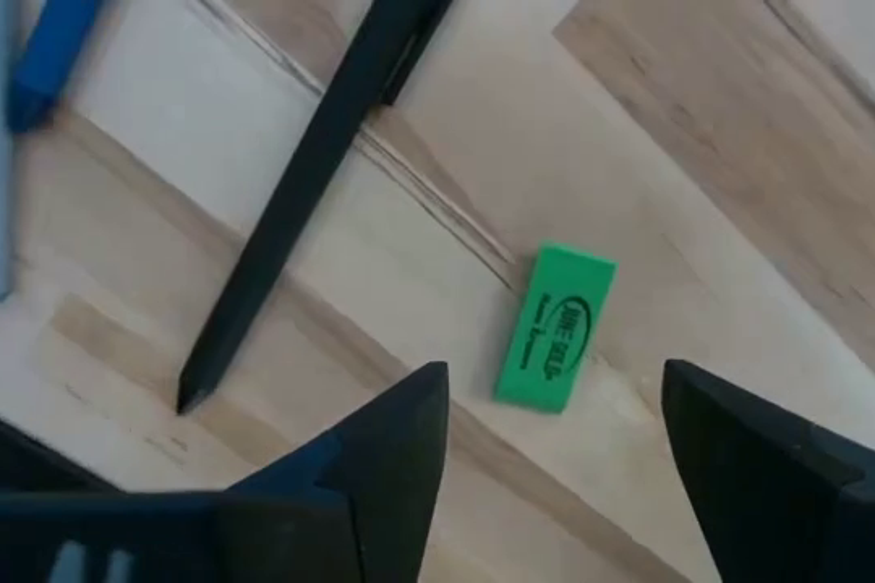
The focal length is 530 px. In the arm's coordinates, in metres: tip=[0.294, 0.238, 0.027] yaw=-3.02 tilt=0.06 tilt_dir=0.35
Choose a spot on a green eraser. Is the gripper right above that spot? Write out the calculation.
Green eraser: pixel (572, 276)
Going straight down, the gripper lands at: (560, 322)
Gap right in the image ~ 0.003 m
Gap up in the image ~ 0.013 m
Image right, in the arm's axes = (cos(yaw), sin(yaw)) = (cos(-3.02), sin(-3.02)) = (-0.993, -0.121)
Image up, in the arm's axes = (-sin(yaw), cos(yaw)) = (0.121, -0.993)
Move = gap right * image right + gap up * image up = 0.003 * (-0.993, -0.121) + 0.013 * (0.121, -0.993) = (-0.001, -0.013) m
Target = tip + move = (0.294, 0.238) + (-0.001, -0.013) = (0.293, 0.225) m
Length of the move = sqrt((-0.001)**2 + (-0.013)**2) = 0.013 m
Lined up (within 0.02 m)? 0.013 < 0.02, so yes
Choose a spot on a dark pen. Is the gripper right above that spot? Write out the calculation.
Dark pen: pixel (399, 25)
Going straight down, the gripper lands at: (560, 322)
Gap right in the image ~ -0.038 m
Gap up in the image ~ 0.070 m
Image right, in the arm's axes = (cos(yaw), sin(yaw)) = (cos(-3.02), sin(-3.02)) = (-0.993, -0.121)
Image up, in the arm's axes = (-sin(yaw), cos(yaw)) = (0.121, -0.993)
Move = gap right * image right + gap up * image up = -0.038 * (-0.993, -0.121) + 0.070 * (0.121, -0.993) = (0.046, -0.065) m
Target = tip + move = (0.294, 0.238) + (0.046, -0.065) = (0.340, 0.173) m
Length of the move = sqrt(0.046**2 + (-0.065)**2) = 0.080 m
Lined up (within 0.02 m)? 0.080 >= 0.02, so no
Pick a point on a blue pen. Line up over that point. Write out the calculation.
Blue pen: pixel (60, 31)
Going straight down, the gripper lands at: (560, 322)
Gap right in the image ~ -0.110 m
Gap up in the image ~ 0.069 m
Image right, in the arm's axes = (cos(yaw), sin(yaw)) = (cos(-3.02), sin(-3.02)) = (-0.993, -0.121)
Image up, in the arm's axes = (-sin(yaw), cos(yaw)) = (0.121, -0.993)
Move = gap right * image right + gap up * image up = -0.110 * (-0.993, -0.121) + 0.069 * (0.121, -0.993) = (0.118, -0.055) m
Target = tip + move = (0.294, 0.238) + (0.118, -0.055) = (0.412, 0.183) m
Length of the move = sqrt(0.118**2 + (-0.055)**2) = 0.130 m
Lined up to begin with (within 0.02 m)? 0.130 >= 0.02, so no
